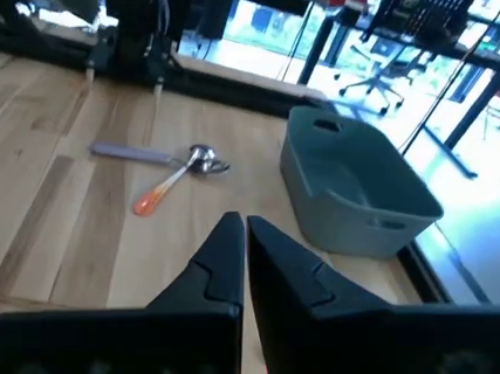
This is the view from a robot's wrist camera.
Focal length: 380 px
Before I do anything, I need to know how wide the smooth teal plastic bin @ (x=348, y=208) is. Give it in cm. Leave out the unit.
21.6
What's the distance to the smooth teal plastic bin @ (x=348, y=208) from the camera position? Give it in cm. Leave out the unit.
37.1
